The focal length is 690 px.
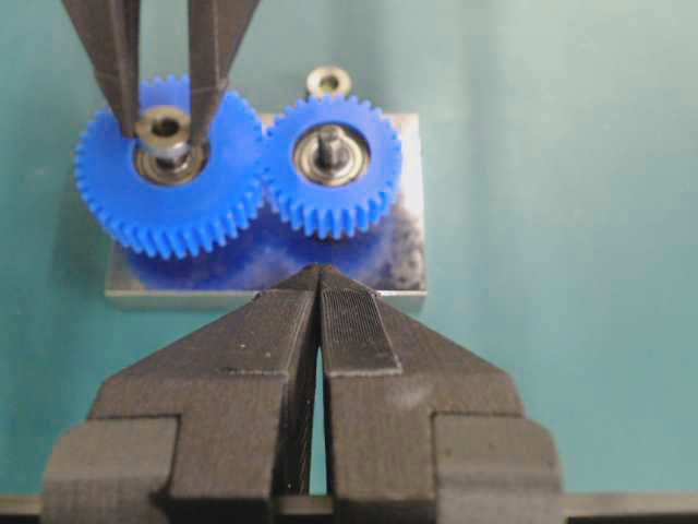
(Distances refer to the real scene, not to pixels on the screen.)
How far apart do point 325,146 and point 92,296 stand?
0.410 ft

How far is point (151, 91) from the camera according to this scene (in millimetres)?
292

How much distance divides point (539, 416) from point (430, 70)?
17.9cm

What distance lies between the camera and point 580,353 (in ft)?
0.958

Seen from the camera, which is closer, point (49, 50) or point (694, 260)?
point (694, 260)

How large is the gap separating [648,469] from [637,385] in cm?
3.4

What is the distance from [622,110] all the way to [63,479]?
1.099 ft

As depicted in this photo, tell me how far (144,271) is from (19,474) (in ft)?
0.307

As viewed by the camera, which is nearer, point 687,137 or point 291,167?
point 291,167

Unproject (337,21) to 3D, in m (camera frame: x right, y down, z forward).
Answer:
(0.001, -0.125, 0.368)

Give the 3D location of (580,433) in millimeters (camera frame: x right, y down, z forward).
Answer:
(98, 71, 278)

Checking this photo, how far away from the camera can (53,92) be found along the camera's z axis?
0.351 m

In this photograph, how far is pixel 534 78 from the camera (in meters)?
0.352

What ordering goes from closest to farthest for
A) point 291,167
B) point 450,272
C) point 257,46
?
point 291,167 < point 450,272 < point 257,46

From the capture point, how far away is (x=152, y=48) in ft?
1.184

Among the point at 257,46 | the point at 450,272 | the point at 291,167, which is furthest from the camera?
the point at 257,46

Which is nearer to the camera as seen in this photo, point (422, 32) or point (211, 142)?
point (211, 142)

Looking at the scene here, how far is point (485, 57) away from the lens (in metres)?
0.358

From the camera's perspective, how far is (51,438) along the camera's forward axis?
27.9 cm

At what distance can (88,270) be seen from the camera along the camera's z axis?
1.016 feet

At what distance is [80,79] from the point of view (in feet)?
1.161

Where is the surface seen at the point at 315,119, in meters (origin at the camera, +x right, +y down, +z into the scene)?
(-0.008, -0.056, 0.283)

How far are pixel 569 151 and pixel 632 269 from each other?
65 mm
